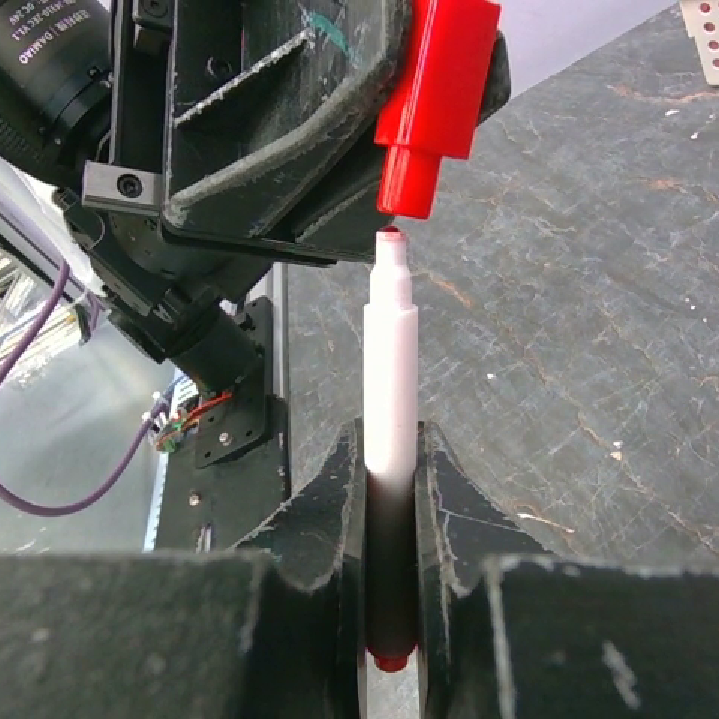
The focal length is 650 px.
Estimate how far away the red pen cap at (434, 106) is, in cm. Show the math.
Real size: about 1.4 cm
Endpoints: (390, 96), (479, 117)
Apparent size = sqrt((479 - 390)^2 + (117 - 96)^2) = 91 px
Distance from the camera = focal length * real size / apparent size = 650 * 1.4 / 91 = 10.0 cm
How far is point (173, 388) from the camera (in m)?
0.629
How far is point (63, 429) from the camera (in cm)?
69.1
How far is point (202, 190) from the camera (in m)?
0.136
